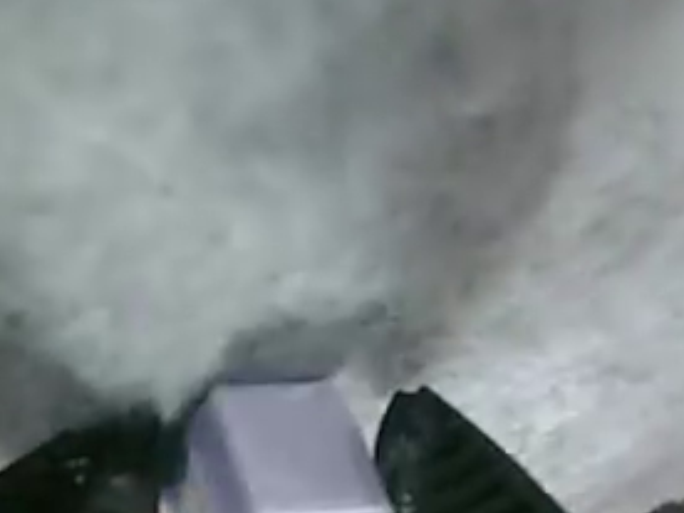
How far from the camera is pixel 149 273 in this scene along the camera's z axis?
10.4 centimetres

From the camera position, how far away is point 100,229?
96 millimetres

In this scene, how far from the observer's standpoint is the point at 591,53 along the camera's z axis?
104 millimetres

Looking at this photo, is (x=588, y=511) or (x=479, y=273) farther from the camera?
(x=588, y=511)

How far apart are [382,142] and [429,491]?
0.04 m

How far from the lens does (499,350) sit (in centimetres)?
14.8

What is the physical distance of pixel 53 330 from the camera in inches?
4.12

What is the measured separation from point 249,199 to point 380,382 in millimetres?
49

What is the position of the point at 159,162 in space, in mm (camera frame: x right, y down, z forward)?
(-15, -8, 92)

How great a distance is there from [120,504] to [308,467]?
0.071ft

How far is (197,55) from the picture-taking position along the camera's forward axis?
84mm

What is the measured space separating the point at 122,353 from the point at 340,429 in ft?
0.10

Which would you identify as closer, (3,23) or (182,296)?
(3,23)

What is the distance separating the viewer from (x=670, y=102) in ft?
0.38

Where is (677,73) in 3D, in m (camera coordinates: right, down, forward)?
(0.032, -0.018, 0.112)

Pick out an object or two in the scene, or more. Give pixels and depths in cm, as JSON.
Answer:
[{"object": "small lavender eraser block", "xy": [254, 504], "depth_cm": 11.7}]

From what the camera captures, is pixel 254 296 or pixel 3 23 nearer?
pixel 3 23

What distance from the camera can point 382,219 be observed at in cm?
11.2
